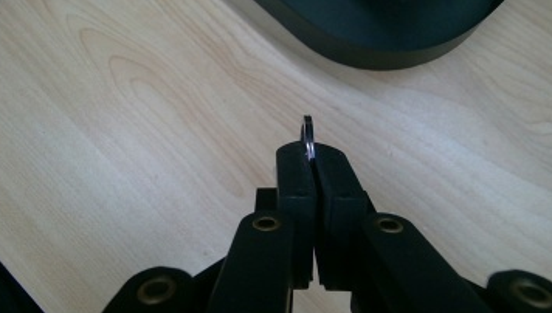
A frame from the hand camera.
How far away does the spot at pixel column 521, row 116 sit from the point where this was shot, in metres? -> 0.198 m
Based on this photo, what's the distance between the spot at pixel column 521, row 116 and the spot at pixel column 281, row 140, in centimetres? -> 14.4 cm
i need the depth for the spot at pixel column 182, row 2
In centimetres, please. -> 22.0 cm
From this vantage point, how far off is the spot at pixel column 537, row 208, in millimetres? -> 191 mm
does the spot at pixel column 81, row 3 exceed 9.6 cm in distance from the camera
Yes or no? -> yes
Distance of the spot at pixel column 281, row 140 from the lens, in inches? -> 8.1 in
